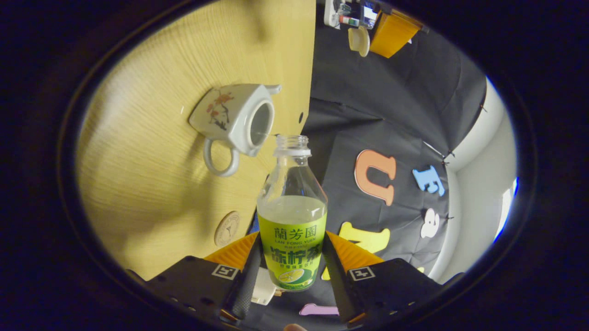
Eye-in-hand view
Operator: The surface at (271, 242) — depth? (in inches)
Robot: Around 4 in.
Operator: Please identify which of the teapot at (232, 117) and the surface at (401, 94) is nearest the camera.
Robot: The teapot at (232, 117).
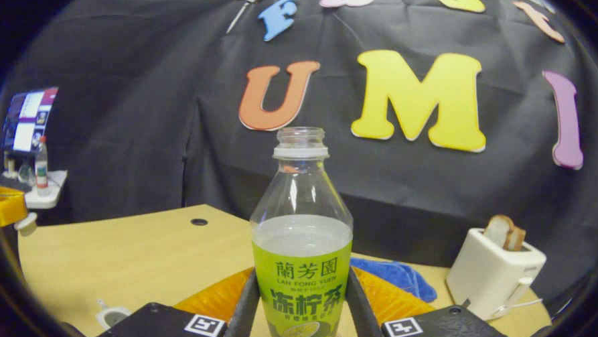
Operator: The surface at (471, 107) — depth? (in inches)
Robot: Around 15 in.
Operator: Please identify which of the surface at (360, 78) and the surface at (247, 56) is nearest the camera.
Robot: The surface at (360, 78).
